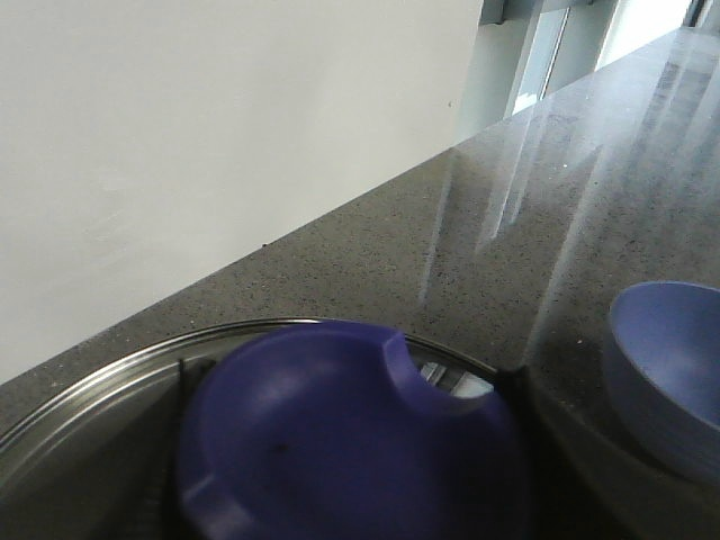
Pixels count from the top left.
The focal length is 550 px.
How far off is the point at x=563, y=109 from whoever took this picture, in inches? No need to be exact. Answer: I'd estimate 36 inches.
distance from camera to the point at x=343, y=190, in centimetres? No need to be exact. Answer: Around 56 centimetres.
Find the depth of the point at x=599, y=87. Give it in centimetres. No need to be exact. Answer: Looks like 106 centimetres.
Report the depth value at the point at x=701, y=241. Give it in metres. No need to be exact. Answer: It's 0.59 metres away.
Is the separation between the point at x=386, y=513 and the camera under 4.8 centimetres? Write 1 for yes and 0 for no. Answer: 0
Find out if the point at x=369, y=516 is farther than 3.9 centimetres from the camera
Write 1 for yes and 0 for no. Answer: 1
